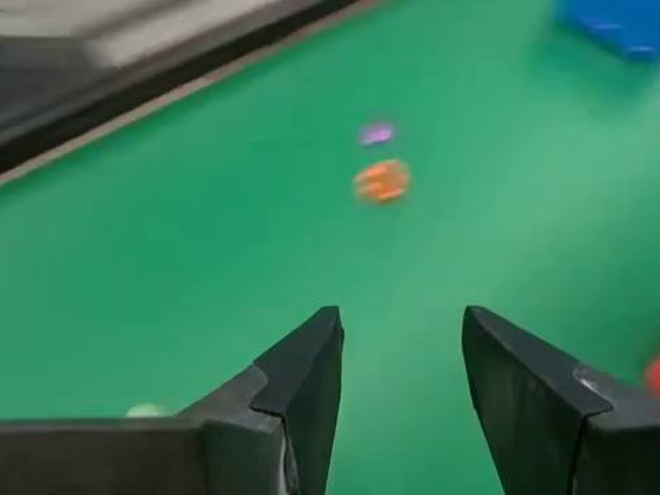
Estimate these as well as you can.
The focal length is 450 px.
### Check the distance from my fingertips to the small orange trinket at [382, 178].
Around 167 millimetres

